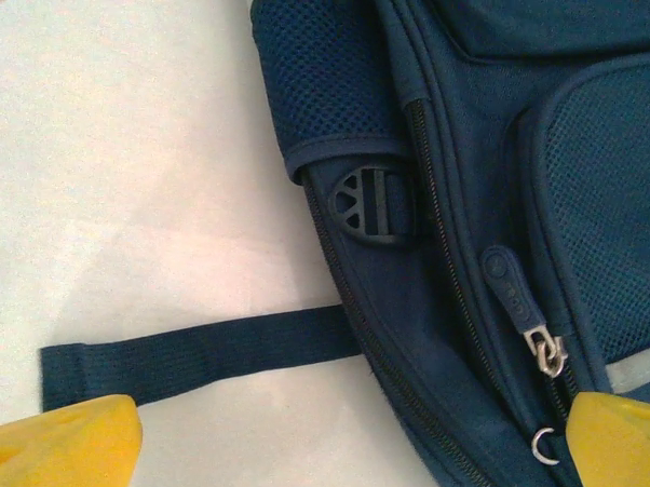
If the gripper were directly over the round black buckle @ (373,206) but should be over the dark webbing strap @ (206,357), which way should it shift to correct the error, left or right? left
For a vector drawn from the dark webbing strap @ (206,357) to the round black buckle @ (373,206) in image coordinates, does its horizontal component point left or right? right
